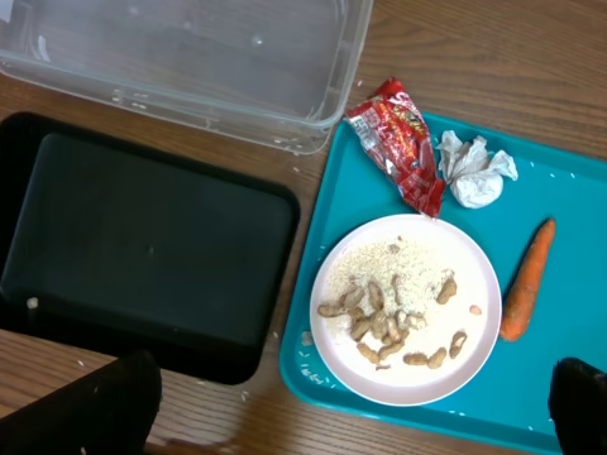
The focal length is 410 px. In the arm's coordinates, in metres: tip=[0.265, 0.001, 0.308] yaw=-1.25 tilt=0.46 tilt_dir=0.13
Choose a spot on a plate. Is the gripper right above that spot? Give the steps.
Plate: at (353, 372)
Going straight down, the gripper lands at: (325, 263)
Gap right in the image ≈ 0.028 m
Gap up in the image ≈ -0.107 m
Image right, in the arm's axes = (cos(yaw), sin(yaw)) = (cos(-1.25), sin(-1.25)) = (0.315, -0.949)
Image up, in the arm's axes = (-sin(yaw), cos(yaw)) = (0.949, 0.315)
Move = gap right × image right + gap up × image up = 0.028 × (0.315, -0.949) + (-0.107) × (0.949, 0.315) = (-0.093, -0.060) m
New position = tip + move = (0.265, 0.001) + (-0.093, -0.060) = (0.172, -0.059) m
Length of the move = √((-0.093)² + (-0.060)²) = 0.111 m
Lined up (within 0.02 m)? 0.111 ≥ 0.02, so no
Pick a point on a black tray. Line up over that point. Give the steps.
Black tray: at (129, 235)
Going straight down, the gripper lands at: (325, 263)
Gap right in the image ≈ -0.189 m
Gap up in the image ≈ 0.025 m
Image right, in the arm's axes = (cos(yaw), sin(yaw)) = (cos(-1.25), sin(-1.25)) = (0.315, -0.949)
Image up, in the arm's axes = (-sin(yaw), cos(yaw)) = (0.949, 0.315)
Move = gap right × image right + gap up × image up = -0.189 × (0.315, -0.949) + 0.025 × (0.949, 0.315) = (-0.036, 0.187) m
New position = tip + move = (0.265, 0.001) + (-0.036, 0.187) = (0.229, 0.188) m
Length of the move = √((-0.036)² + 0.187²) = 0.190 m
Already lined up (within 0.02 m)? 0.190 ≥ 0.02, so no
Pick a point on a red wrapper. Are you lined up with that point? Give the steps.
Red wrapper: at (387, 121)
Going straight down, the gripper lands at: (325, 263)
Gap right in the image ≈ 0.056 m
Gap up in the image ≈ 0.134 m
Image right, in the arm's axes = (cos(yaw), sin(yaw)) = (cos(-1.25), sin(-1.25)) = (0.315, -0.949)
Image up, in the arm's axes = (-sin(yaw), cos(yaw)) = (0.949, 0.315)
Move = gap right × image right + gap up × image up = 0.056 × (0.315, -0.949) + 0.134 × (0.949, 0.315) = (0.145, -0.011) m
New position = tip + move = (0.265, 0.001) + (0.145, -0.011) = (0.410, -0.010) m
Length of the move = √(0.145² + (-0.011)²) = 0.145 m
Lined up (within 0.02 m)? 0.145 ≥ 0.02, so no
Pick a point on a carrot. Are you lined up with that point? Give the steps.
Carrot: at (522, 295)
Going straight down, the gripper lands at: (325, 263)
Gap right in the image ≈ 0.191 m
Gap up in the image ≈ -0.030 m
Image right, in the arm's axes = (cos(yaw), sin(yaw)) = (cos(-1.25), sin(-1.25)) = (0.315, -0.949)
Image up, in the arm's axes = (-sin(yaw), cos(yaw)) = (0.949, 0.315)
Move = gap right × image right + gap up × image up = 0.191 × (0.315, -0.949) + (-0.030) × (0.949, 0.315) = (0.032, -0.191) m
New position = tip + move = (0.265, 0.001) + (0.032, -0.191) = (0.297, -0.190) m
Length of the move = √(0.032² + (-0.191)²) = 0.194 m
Lined up (within 0.02 m)? 0.194 ≥ 0.02, so no
